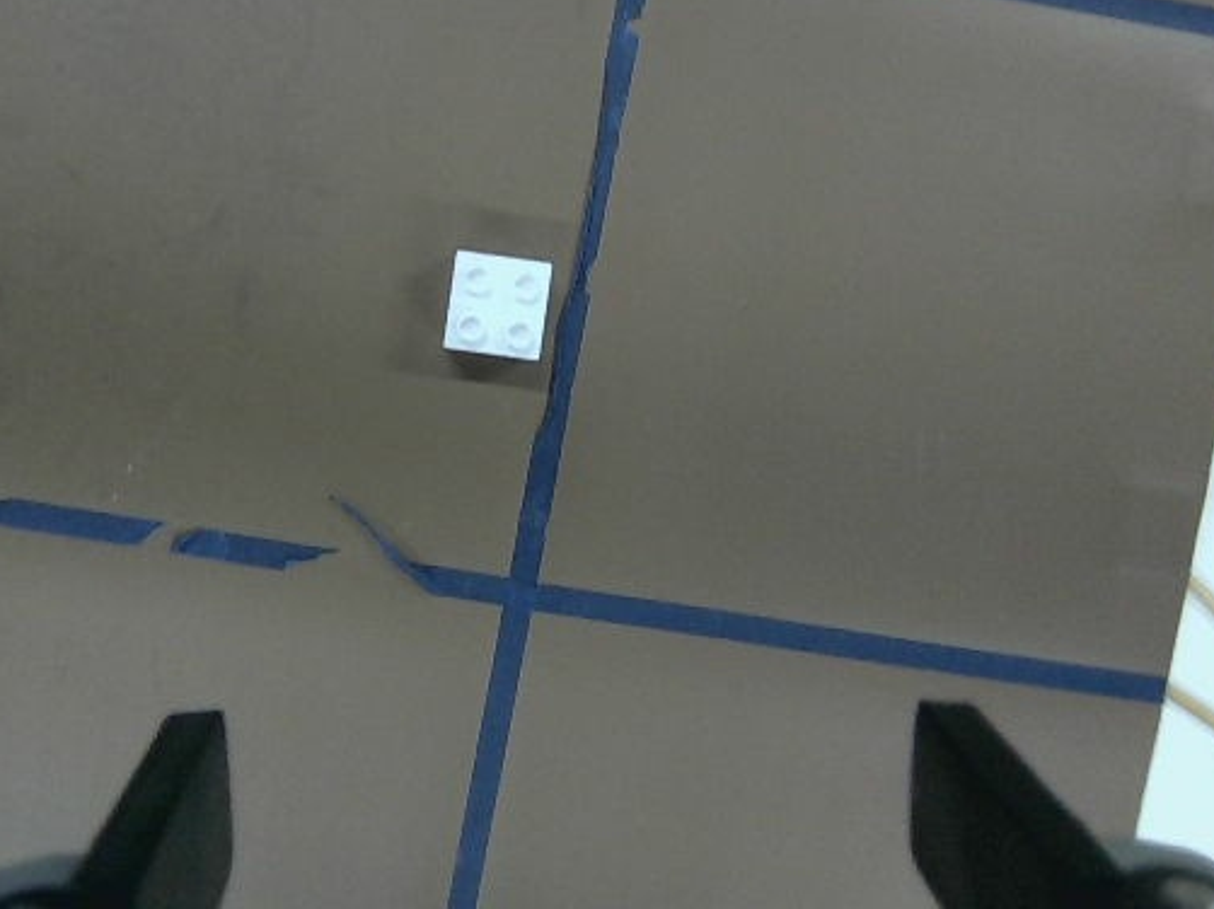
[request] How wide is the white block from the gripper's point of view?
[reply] About 31 millimetres
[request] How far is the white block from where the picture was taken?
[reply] About 363 millimetres
